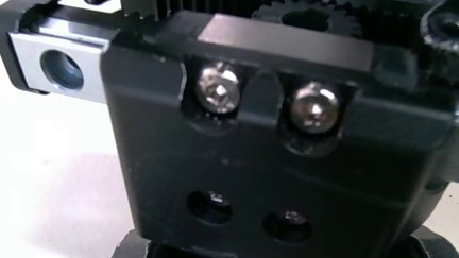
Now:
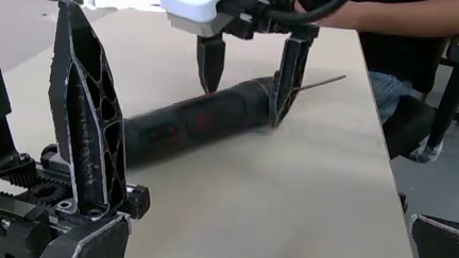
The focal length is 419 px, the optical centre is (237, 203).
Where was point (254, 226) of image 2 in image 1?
out of view
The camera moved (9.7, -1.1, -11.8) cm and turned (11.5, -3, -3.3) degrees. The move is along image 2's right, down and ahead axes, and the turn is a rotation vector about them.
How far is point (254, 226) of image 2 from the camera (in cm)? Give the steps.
Match in image 1: out of view, so can't triangulate
Depth by eye ≈ 26.2 cm
